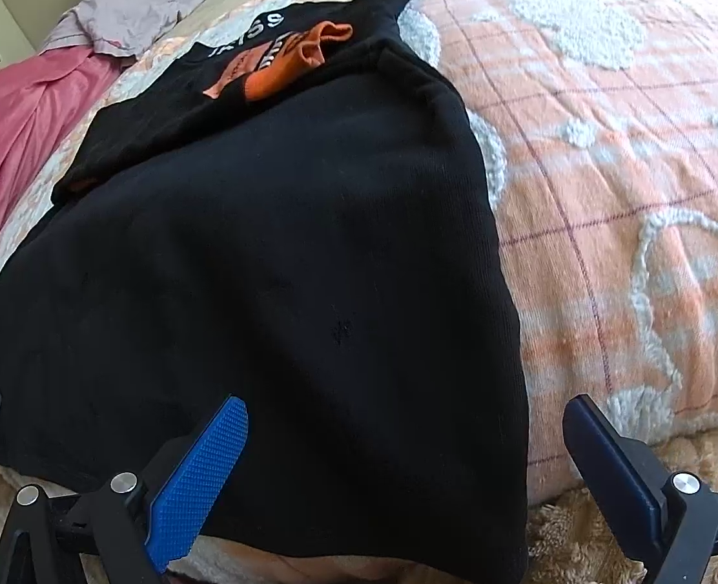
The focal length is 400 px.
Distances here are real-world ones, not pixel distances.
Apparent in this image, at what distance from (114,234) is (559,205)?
22.7 cm

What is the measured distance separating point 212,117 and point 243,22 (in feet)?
1.223

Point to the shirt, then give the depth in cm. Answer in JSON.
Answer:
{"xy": [281, 266], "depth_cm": 14.4}

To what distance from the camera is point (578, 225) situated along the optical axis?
125 mm

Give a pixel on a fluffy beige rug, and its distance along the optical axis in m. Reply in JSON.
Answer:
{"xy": [571, 576], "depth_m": 0.091}

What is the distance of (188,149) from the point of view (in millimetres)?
229

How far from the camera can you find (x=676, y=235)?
10.9 centimetres

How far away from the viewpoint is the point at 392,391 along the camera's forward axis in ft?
0.393

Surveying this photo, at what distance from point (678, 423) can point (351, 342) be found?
0.399ft

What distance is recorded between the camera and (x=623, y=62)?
163 millimetres

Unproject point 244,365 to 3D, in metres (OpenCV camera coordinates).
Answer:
(-0.044, 0.028, 0.145)

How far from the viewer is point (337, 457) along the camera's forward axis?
124 mm

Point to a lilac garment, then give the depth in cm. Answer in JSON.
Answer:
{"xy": [145, 4], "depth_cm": 83.9}

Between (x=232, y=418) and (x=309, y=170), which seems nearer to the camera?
(x=232, y=418)

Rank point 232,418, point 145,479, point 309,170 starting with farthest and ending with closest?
point 309,170, point 232,418, point 145,479

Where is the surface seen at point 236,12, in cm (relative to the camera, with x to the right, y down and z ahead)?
(-22.9, -47.9, 54.3)

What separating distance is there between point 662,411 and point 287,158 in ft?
0.609

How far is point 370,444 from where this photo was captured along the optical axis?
4.70 inches

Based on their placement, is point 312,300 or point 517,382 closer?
point 517,382

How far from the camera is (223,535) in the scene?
14.7cm
